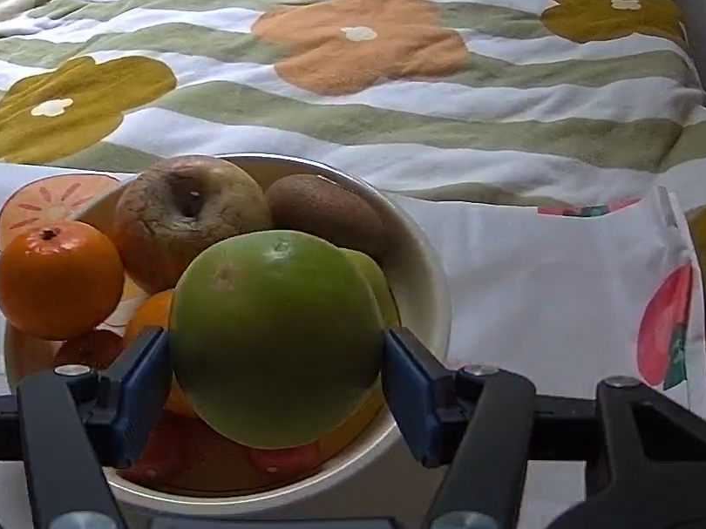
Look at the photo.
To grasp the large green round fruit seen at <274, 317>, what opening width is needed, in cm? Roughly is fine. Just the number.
4
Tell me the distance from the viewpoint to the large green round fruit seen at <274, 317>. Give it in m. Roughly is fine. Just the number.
0.12
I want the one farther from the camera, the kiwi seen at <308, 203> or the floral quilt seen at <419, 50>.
floral quilt
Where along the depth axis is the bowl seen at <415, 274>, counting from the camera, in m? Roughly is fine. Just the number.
0.29
